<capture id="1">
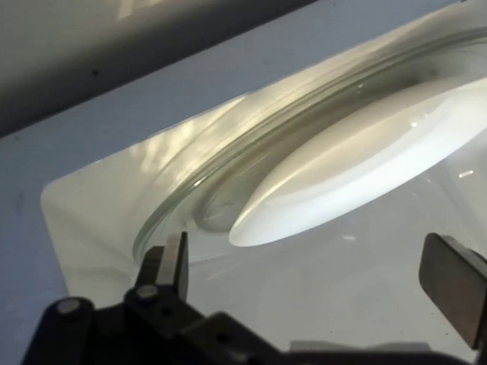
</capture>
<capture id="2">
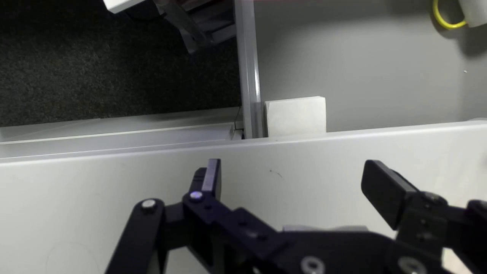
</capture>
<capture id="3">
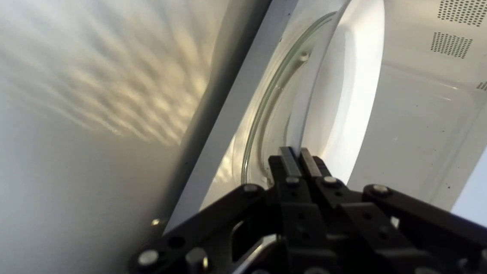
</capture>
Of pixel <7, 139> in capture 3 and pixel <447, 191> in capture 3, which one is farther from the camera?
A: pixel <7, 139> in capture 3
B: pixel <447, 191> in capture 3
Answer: B
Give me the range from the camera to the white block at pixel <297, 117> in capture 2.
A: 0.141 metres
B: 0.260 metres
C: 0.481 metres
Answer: C
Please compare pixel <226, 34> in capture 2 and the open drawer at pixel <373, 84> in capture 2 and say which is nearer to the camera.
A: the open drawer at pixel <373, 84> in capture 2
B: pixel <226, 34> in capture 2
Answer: A
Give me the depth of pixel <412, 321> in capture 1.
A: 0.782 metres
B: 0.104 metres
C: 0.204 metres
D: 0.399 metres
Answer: D
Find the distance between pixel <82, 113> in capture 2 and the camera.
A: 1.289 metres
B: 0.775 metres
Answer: A
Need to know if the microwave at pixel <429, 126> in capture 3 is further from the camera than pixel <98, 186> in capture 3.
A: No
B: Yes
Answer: B
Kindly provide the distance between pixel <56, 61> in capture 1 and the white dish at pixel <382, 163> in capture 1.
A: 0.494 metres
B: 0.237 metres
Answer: B
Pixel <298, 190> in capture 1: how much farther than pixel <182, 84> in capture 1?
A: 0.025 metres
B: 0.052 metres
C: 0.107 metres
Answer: C
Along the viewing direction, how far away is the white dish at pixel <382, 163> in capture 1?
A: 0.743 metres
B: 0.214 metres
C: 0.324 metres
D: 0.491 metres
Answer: C
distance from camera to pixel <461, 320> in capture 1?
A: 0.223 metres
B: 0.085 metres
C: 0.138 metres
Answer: C
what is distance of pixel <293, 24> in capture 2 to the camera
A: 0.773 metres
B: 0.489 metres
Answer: B
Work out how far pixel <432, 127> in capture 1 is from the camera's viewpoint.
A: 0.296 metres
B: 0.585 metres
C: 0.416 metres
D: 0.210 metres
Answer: A
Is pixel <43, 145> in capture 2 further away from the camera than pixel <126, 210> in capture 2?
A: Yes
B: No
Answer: A
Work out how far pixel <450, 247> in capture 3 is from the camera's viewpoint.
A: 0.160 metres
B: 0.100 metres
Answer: B
